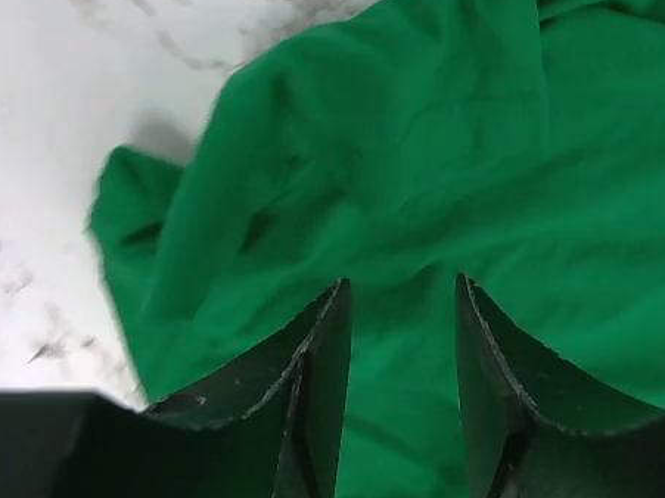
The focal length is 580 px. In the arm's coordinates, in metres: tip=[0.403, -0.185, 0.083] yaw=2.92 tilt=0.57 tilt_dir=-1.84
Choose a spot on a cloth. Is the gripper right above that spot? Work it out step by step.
Cloth: at (620, 136)
Where the gripper would land: (397, 218)
Offset right in the image ~ 0.078 m
Offset up in the image ~ 0.029 m
Image right, in the arm's axes = (cos(yaw), sin(yaw)) = (cos(2.92), sin(2.92)) = (-0.976, 0.220)
Image up, in the arm's axes = (-sin(yaw), cos(yaw)) = (-0.220, -0.976)
Move = offset right * image right + offset up * image up = 0.078 * (-0.976, 0.220) + 0.029 * (-0.220, -0.976) = (-0.083, -0.011) m
Goal = tip + move = (0.403, -0.185) + (-0.083, -0.011) = (0.320, -0.196) m
Distance to move = sqrt((-0.083)**2 + (-0.011)**2) = 0.084 m
Lined up (within 0.02 m)? 0.084 >= 0.02, so no
